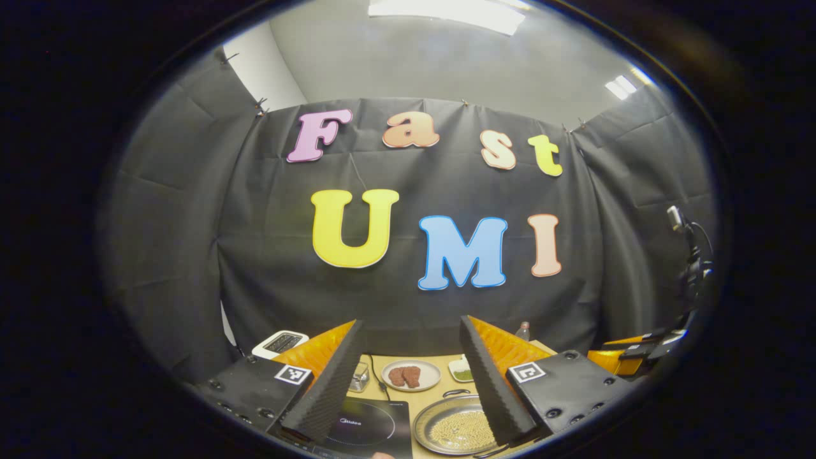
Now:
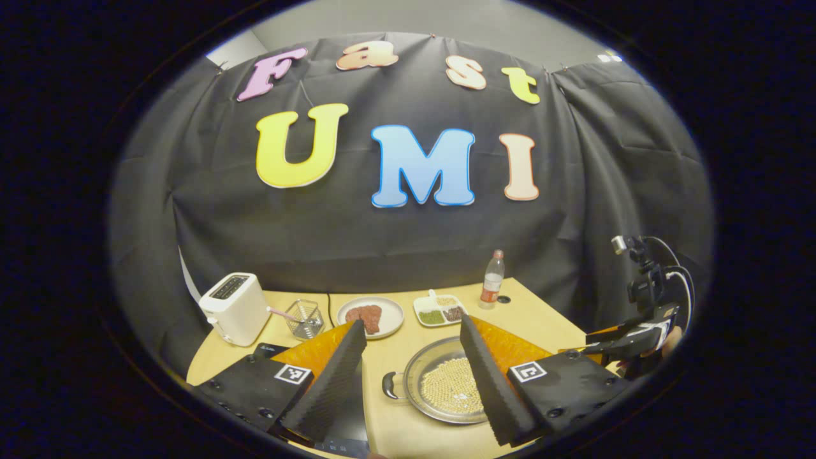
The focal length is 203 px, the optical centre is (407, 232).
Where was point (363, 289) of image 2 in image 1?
[404, 353]
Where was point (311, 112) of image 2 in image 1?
[365, 195]
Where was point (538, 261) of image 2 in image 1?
[559, 323]
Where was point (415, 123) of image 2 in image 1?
[456, 212]
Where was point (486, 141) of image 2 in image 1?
[516, 225]
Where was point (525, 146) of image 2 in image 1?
[550, 225]
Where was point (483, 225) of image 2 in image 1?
[512, 301]
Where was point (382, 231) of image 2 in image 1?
[426, 308]
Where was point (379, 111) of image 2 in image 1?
[425, 198]
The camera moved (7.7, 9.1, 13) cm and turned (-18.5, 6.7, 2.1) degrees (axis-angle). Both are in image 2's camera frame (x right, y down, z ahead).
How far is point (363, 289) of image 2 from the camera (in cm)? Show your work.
Match in image 1: (404, 353)
Lens distortion: too large to triangulate
Depth by eye ≈ 75.5 cm
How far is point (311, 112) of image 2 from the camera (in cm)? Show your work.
Match in image 1: (365, 195)
Lens distortion: too large to triangulate
Depth by eye ≈ 58.7 cm
